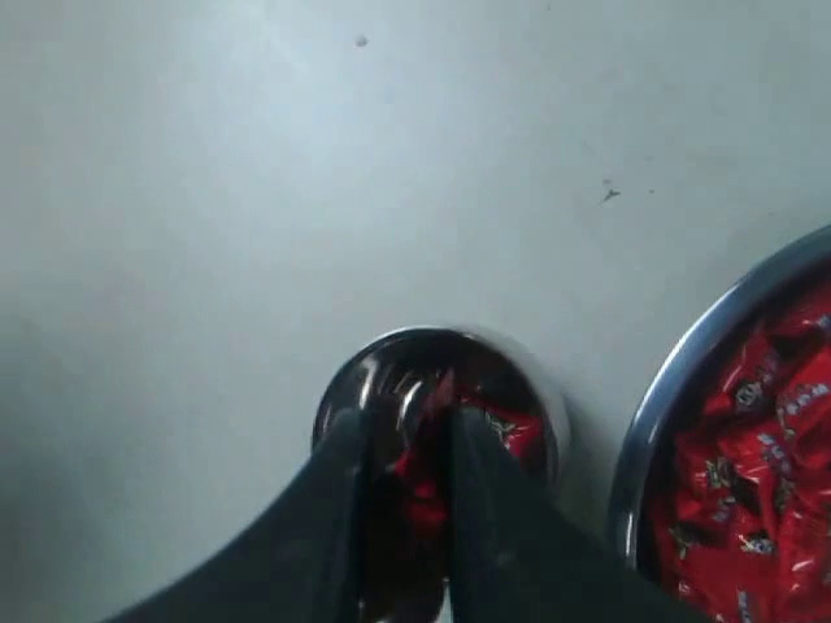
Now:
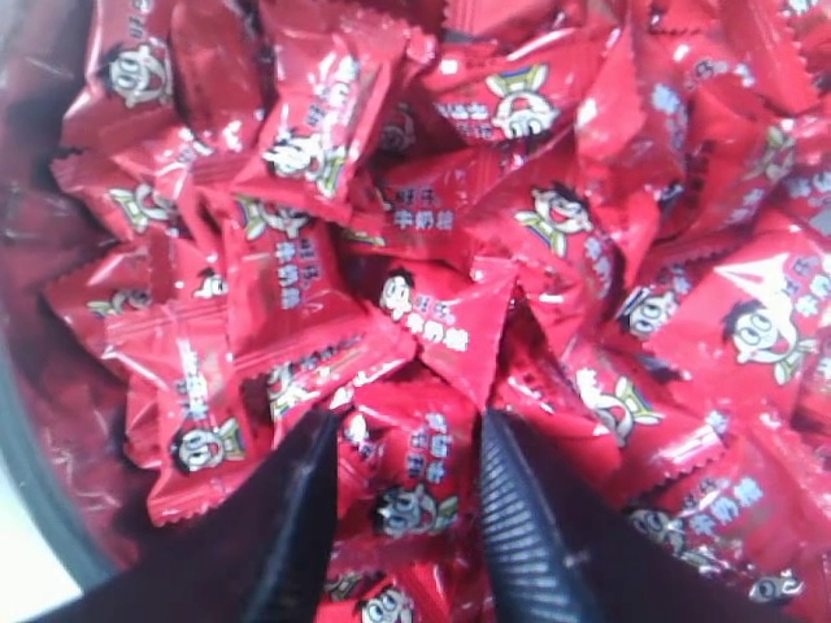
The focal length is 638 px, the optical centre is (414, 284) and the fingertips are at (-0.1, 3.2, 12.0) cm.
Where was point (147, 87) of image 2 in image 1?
[751, 404]
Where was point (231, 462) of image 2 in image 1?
out of view
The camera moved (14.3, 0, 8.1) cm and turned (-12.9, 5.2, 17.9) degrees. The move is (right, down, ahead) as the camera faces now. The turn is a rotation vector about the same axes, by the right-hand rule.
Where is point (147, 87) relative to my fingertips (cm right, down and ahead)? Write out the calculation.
Match in image 1: (751, 404)
Lens distortion: small
Corrected for the turn = (751, 404) rotated by (12.9, -5.2, -17.9) degrees = (679, 163)
Disparity in x = 679 - 147 = 532 px
Pixels from centre = 679 - 414 = 265 px
Depth = (focal length * move right - pixels from centre * move ahead) / disparity = (638 * 14.3 - 265 * 8.1) / 532 = (9123.4 - 2146.5) / 532 = 6976.9 / 532 = 13.1 cm
Right of the camera = (x - centre x) * depth / focal length = (147 - 414) * 13.1 / 638 = -5.5 cm
Down from the camera = (y - centre y) * depth / focal length = (87 - 284) * 13.1 / 638 = -4.0 cm
Offset = (right, down, depth) - fingertips = (-5.5, -4.0, 13.1) - (-0.1, 3.2, 12.0) = (-5.4, -7.2, 1.1) cm
If I closed now, would that point be between the fingertips? no
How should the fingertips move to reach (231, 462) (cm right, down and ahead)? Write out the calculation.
Match in image 1: out of view, so can't triangulate
Estimated depth ~ 13.5 cm
Right of the camera = (x - centre x) * depth / focal length = (231 - 414) * 13.5 / 638 = -3.9 cm
Down from the camera = (y - centre y) * depth / focal length = (462 - 284) * 13.5 / 638 = 3.8 cm
Offset = (right, down, depth) - fingertips = (-3.9, 3.8, 13.5) - (-0.1, 3.2, 12.0) = (-3.8, 0.6, 1.5) cm
If I closed now, would that point be between the fingertips? maybe
